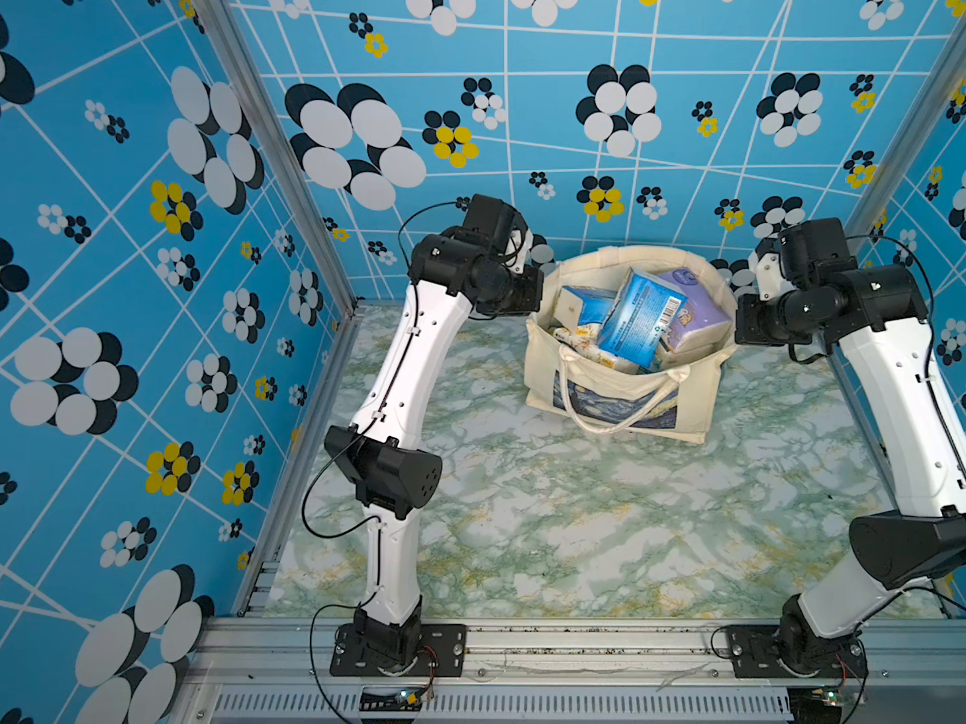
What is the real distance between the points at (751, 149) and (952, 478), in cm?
73.9
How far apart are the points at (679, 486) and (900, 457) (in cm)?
50.1
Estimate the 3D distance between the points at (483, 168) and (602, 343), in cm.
47.5
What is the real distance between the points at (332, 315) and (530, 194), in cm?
58.4
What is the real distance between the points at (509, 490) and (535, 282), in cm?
43.2
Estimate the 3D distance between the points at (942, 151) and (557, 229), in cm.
72.8
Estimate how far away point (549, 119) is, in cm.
92.2
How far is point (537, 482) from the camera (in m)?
0.934
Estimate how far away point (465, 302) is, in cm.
55.4
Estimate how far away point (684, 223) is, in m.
1.096
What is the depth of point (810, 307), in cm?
52.9
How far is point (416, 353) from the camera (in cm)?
52.0
